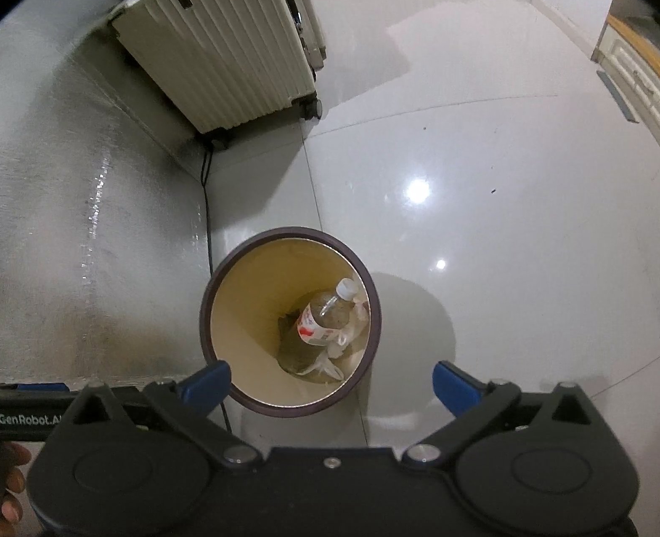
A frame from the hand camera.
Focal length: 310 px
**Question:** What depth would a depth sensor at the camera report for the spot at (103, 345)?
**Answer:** about 34.5 centimetres

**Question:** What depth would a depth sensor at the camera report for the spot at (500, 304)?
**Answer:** about 56.1 centimetres

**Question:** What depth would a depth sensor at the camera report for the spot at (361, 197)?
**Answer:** about 69.3 centimetres

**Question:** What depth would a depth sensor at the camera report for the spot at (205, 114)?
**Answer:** about 70.5 centimetres

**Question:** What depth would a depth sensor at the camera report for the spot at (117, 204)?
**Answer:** about 43.5 centimetres

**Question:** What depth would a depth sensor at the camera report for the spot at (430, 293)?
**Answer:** about 60.1 centimetres

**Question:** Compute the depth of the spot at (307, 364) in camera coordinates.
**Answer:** about 55.9 centimetres

